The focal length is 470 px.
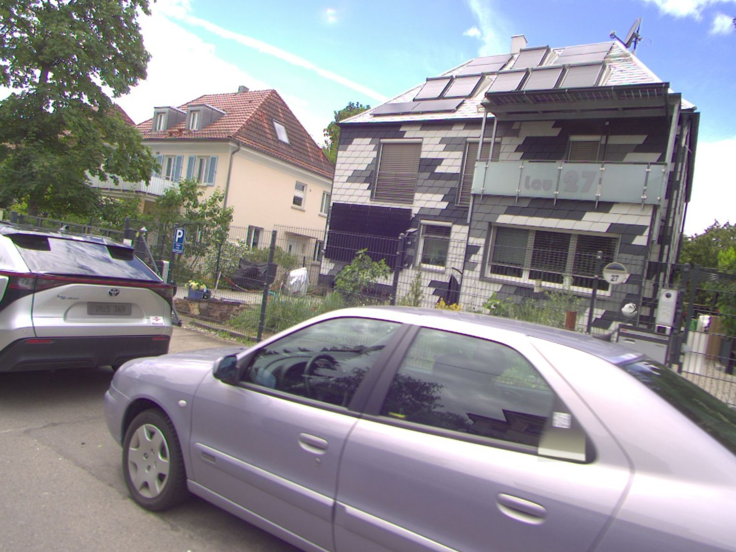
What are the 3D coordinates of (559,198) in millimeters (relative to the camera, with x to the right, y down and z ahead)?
(5119, -1991, 12363)

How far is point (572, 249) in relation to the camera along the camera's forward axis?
12.5 metres

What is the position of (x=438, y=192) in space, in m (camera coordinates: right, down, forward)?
(2.42, -2.75, 15.99)

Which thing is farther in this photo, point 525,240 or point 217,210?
point 217,210

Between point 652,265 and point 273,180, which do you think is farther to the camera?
point 273,180

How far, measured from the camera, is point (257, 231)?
91.2 ft

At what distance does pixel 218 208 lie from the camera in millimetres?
18998

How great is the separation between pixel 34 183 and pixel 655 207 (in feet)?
59.0

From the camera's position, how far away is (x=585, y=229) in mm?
12009

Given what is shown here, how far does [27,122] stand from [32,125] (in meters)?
0.42

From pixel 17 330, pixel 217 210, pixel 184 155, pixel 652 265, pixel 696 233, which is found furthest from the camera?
pixel 696 233

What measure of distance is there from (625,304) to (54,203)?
1910 centimetres

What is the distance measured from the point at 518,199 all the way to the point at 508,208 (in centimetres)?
37

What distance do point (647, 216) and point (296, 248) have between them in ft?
64.2

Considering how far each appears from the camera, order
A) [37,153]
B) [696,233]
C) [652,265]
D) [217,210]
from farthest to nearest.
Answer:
1. [696,233]
2. [217,210]
3. [37,153]
4. [652,265]

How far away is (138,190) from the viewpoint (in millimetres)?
22739

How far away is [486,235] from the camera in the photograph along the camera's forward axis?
13.5 meters

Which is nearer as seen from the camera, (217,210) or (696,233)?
(217,210)

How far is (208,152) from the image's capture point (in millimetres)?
23593

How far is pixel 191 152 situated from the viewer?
24.3m

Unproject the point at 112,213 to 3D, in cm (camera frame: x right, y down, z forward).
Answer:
(-1016, -239, 1926)

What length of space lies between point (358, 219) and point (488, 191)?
5.76 meters

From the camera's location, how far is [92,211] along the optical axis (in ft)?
59.6
